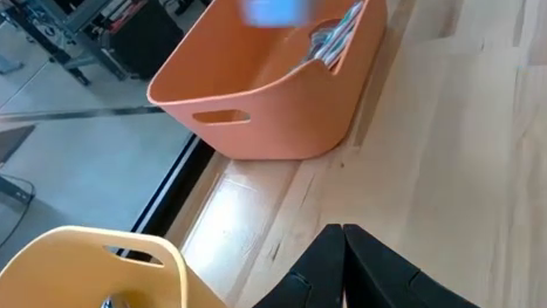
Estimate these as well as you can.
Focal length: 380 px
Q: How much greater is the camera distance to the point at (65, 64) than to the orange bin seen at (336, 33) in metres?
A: 3.00
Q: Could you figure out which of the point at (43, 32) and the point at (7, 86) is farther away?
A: point at (7, 86)
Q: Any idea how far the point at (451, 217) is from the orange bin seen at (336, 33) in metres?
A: 0.20
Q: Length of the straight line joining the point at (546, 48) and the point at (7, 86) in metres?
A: 5.17
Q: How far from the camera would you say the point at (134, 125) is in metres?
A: 2.49
